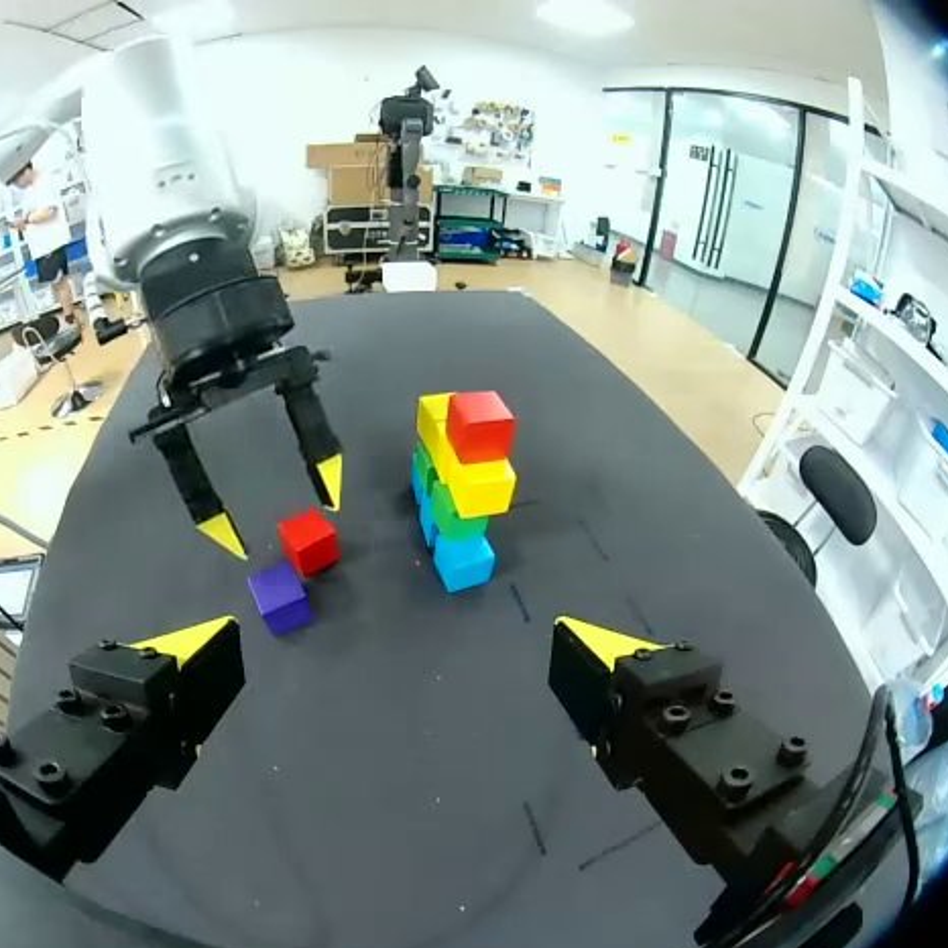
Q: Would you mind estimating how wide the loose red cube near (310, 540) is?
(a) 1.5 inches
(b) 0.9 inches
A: (a) 1.5 inches
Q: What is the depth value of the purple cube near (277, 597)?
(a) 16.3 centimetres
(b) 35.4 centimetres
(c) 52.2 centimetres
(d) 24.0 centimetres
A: (d) 24.0 centimetres
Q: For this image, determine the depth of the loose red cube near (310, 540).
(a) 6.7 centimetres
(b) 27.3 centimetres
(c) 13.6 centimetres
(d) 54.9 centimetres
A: (b) 27.3 centimetres
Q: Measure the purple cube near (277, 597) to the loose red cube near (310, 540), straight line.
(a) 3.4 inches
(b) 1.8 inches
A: (b) 1.8 inches
